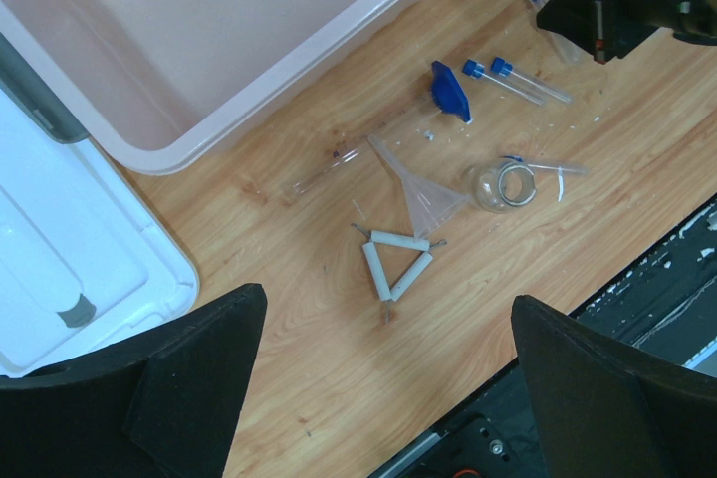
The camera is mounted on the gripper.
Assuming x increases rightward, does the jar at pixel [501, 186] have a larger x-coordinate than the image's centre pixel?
yes
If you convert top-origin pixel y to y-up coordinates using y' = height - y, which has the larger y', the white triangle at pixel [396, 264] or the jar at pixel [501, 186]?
the jar
